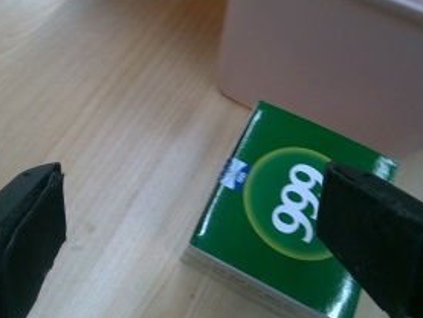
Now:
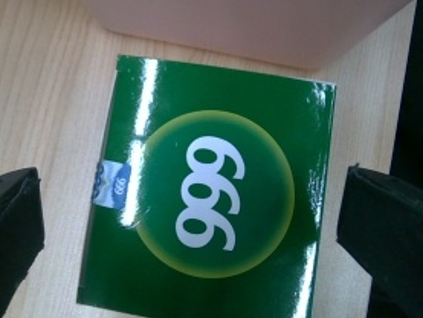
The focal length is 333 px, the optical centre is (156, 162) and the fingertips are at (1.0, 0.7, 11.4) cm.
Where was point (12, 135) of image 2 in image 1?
[130, 140]
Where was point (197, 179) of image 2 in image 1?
[294, 189]
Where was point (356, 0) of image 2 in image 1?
[417, 118]
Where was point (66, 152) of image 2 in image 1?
[167, 163]
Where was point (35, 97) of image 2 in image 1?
[155, 121]
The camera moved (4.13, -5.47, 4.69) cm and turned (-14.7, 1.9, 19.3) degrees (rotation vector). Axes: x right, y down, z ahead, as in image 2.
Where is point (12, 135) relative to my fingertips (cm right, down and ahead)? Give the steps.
Match in image 1: (130, 140)
Lens distortion: small
Corrected for the turn = (130, 140) rotated by (14.7, -1.9, -19.3) degrees = (97, 65)
Disparity in x = 97 - 12 = 85 px
Pixels from centre = 97 - 156 = -59 px
Depth = (focal length * move right - pixels from centre * move ahead) / disparity = (333 * 4.13 - (-59) * 4.69) / 85 = (1375.29 - (-276.71)) / 85 = 1652 / 85 = 19.4 cm
Right of the camera = (x - centre x) * depth / focal length = (12 - 156) * 19.4 / 333 = -8.4 cm
Down from the camera = (y - centre y) * depth / focal length = (135 - 162) * 19.4 / 333 = -1.6 cm
From the fingertips = (right, down, depth) - fingertips = (-8.4, -1.6, 19.4) - (1.0, 0.7, 11.4) = (-9.4, -2.3, 8.0) cm
Between the fingers? no
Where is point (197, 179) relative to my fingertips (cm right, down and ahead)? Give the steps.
Match in image 1: (294, 189)
Lens distortion: small
Corrected for the turn = (294, 189) rotated by (14.7, -1.9, -19.3) degrees = (272, 58)
Disparity in y = 58 - 179 = -121 px
Pixels from centre = 58 - 162 = -104 px
Depth = (focal length * move down - pixels from centre * move ahead) / disparity = (333 * (-5.47) - (-104) * 4.69) / (-121) = (-1821.51 - (-487.76)) / (-121) = -1333.75 / (-121) = 11.0 cm
Right of the camera = (x - centre x) * depth / focal length = (197 - 156) * 11.0 / 333 = 1.4 cm
Down from the camera = (y - centre y) * depth / focal length = (179 - 162) * 11.0 / 333 = 0.6 cm
From the fingertips = (right, down, depth) - fingertips = (1.4, 0.6, 11.0) - (1.0, 0.7, 11.4) = (0.4, -0.1, -0.4) cm
Between the fingers? yes
